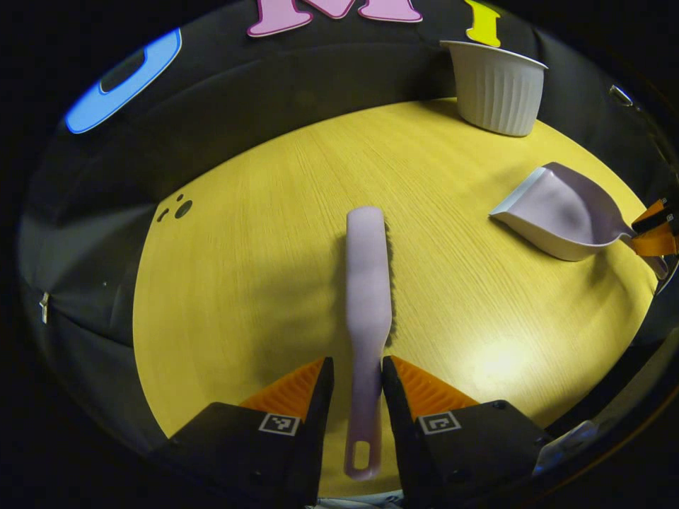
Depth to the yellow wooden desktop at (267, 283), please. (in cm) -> roughly 24.1 cm
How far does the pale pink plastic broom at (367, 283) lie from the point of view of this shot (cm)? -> roughly 15.7 cm
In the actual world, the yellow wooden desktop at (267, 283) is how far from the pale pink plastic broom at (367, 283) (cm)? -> roughly 13.2 cm
